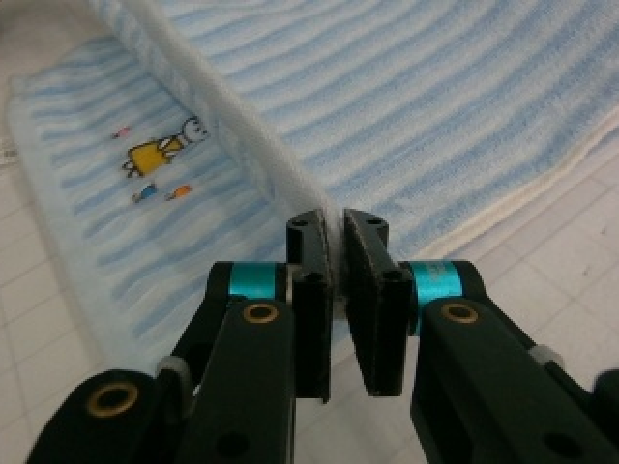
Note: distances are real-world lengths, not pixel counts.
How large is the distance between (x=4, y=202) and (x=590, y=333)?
0.25m

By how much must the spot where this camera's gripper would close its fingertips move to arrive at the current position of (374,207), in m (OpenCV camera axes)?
(0.022, -0.016, 0.055)

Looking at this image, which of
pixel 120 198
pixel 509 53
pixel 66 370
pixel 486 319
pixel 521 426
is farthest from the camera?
pixel 509 53

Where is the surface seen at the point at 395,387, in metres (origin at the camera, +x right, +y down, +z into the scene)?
(0.017, 0.031, 0.083)

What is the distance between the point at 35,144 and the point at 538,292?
0.25 m

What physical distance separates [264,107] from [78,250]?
0.360 feet

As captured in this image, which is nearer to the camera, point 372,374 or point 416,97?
point 372,374

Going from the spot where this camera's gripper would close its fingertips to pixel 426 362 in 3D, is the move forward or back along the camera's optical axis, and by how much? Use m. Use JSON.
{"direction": "back", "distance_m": 0.044}

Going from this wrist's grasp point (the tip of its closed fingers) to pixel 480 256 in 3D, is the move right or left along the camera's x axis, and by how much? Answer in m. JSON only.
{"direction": "right", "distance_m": 0.057}

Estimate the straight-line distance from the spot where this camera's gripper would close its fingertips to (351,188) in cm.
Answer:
6.9

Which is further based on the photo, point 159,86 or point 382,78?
point 159,86

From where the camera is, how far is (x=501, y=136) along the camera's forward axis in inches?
7.15

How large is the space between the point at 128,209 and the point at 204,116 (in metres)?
0.06

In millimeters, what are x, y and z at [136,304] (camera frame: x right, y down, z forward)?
(-66, 27, 156)

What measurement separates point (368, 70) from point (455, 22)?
0.198 ft

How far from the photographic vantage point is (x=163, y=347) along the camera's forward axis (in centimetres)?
14.5

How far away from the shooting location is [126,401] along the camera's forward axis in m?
0.05

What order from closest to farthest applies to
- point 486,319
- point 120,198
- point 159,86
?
point 486,319, point 120,198, point 159,86

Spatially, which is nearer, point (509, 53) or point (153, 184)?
point (153, 184)

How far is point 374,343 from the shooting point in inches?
3.15

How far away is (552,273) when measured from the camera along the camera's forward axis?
0.14 m

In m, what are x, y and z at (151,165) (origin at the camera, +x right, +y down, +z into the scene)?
(-0.076, -0.032, 0.199)

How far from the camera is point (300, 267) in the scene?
0.08m

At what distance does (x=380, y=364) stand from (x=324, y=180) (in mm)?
109

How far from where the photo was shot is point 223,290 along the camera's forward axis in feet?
0.26

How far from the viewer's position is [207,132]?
204 mm

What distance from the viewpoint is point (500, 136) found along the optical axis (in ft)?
0.60
